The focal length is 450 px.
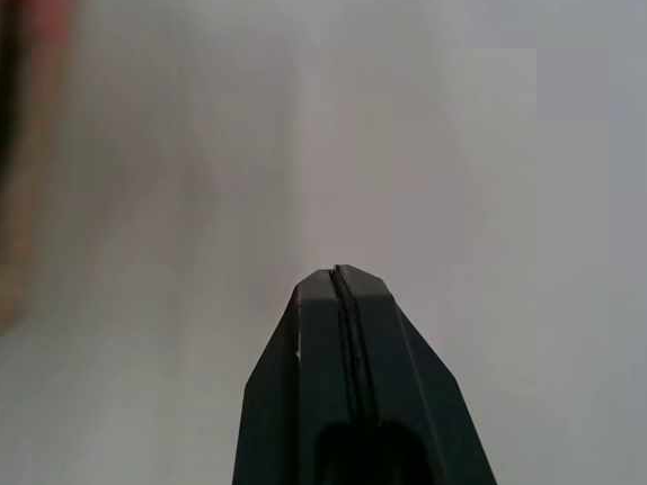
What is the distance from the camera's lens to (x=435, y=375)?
65 mm

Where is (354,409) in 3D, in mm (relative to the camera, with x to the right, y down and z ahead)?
(4, 22, 59)

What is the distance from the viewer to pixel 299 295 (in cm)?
7.5

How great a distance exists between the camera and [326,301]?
7.3cm

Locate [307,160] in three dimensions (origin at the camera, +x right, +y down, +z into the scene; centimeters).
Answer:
(-0.7, -3.4, 18.2)

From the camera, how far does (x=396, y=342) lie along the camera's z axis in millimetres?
66

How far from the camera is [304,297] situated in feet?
0.24

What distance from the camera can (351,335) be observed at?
2.62 inches

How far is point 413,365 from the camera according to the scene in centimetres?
6.4

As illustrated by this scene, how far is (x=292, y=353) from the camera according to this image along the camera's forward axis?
0.217 feet

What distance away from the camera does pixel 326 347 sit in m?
0.07
